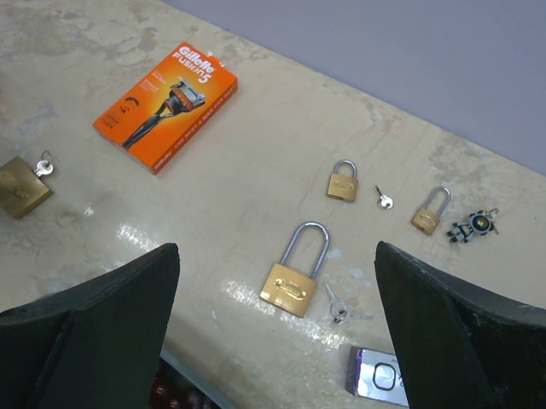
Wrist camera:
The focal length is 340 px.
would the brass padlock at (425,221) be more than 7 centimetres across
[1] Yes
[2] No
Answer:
2
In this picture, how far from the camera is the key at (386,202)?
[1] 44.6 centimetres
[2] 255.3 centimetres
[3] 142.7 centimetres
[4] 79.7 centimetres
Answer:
1
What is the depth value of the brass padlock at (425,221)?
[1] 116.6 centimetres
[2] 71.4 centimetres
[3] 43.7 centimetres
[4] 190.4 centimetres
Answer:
3
